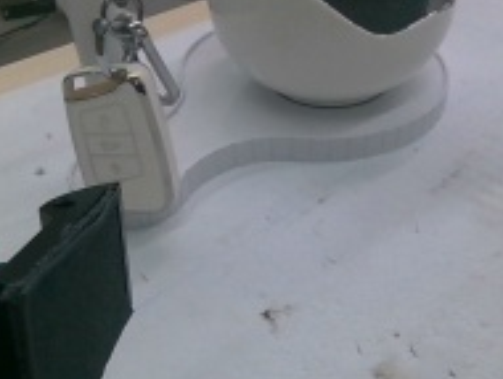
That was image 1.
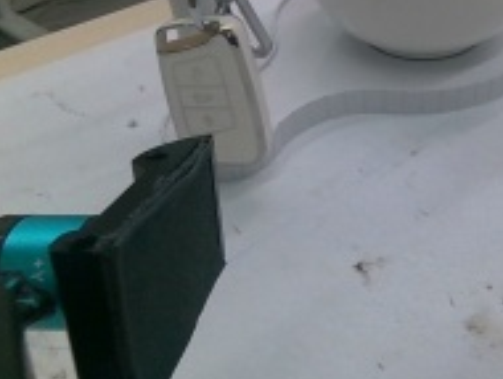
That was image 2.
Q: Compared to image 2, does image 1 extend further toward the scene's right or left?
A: right
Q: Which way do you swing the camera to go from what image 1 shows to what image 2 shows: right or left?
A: left
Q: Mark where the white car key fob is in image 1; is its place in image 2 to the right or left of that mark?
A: right
